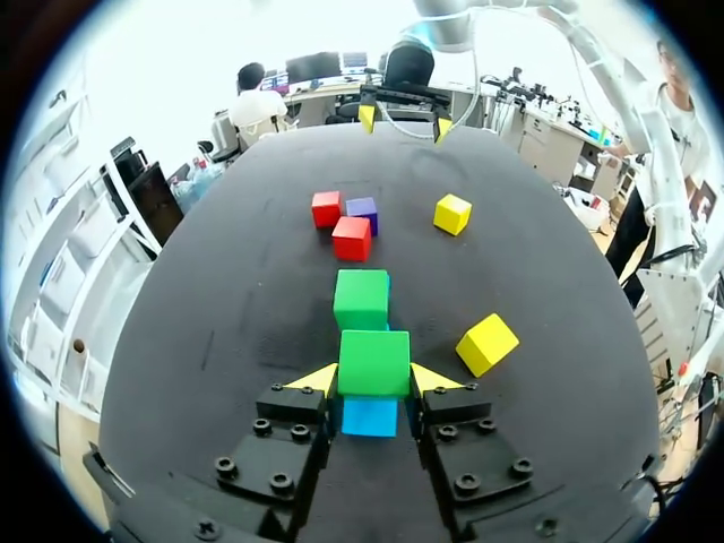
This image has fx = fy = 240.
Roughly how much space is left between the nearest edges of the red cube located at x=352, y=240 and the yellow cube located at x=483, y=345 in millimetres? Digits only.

116

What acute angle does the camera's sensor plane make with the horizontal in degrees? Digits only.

41

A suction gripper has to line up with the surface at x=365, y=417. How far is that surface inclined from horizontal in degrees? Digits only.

4

